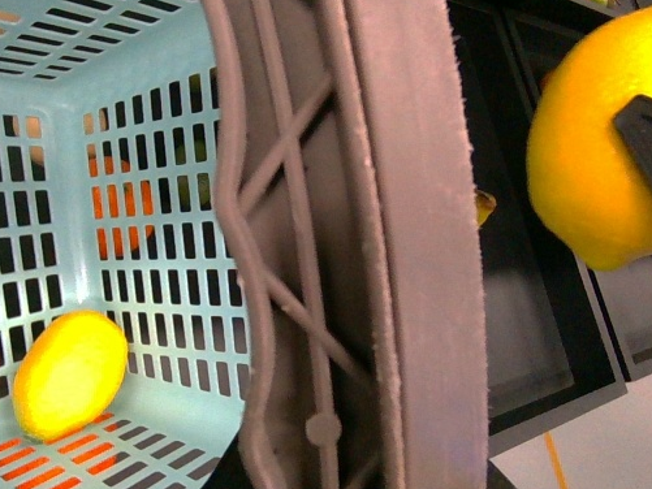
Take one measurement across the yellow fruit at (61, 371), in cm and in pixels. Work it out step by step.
Physical size ~ 5.6 cm
Opposite edges: (31, 346), (106, 409)
Apparent size = sqrt((106 - 31)**2 + (409 - 346)**2) = 98 px
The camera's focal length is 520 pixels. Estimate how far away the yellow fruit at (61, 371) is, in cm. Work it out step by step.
Depth = focal length * physical size / apparent size = 520 * 5.6 / 98 = 29.7 cm
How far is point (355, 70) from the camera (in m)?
0.065
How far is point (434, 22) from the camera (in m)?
0.068
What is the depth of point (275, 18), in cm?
7.1
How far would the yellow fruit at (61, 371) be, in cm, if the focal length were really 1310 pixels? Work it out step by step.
Depth = focal length * physical size / apparent size = 1310 * 5.6 / 98 = 74.9 cm
